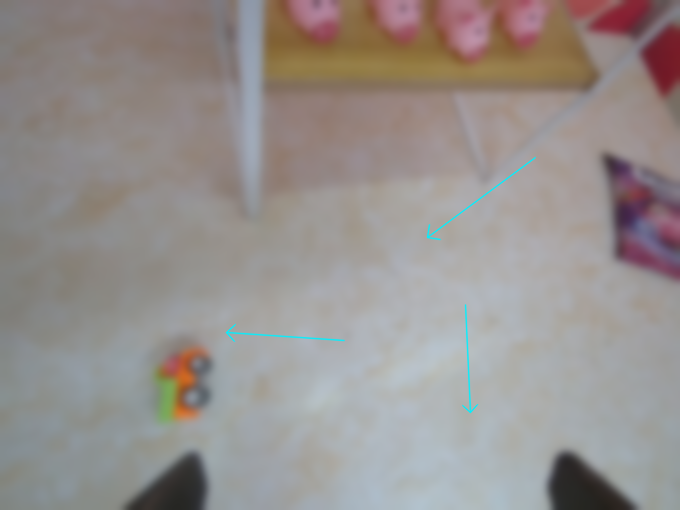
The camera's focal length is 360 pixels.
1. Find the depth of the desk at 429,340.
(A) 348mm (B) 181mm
(A)
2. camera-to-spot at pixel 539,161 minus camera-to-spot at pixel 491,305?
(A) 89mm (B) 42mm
(A)
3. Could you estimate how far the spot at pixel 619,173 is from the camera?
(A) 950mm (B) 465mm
(B)
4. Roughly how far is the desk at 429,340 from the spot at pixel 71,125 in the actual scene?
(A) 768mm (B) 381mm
(B)
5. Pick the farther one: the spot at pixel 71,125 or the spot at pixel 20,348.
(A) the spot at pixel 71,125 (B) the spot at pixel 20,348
(A)
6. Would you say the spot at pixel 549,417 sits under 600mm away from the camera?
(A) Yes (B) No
(A)
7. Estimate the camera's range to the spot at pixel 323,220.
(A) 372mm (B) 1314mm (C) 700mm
(A)
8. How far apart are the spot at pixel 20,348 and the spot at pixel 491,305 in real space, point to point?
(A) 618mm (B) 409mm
(B)
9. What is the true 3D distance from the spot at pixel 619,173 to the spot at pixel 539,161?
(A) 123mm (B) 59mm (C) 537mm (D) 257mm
(A)
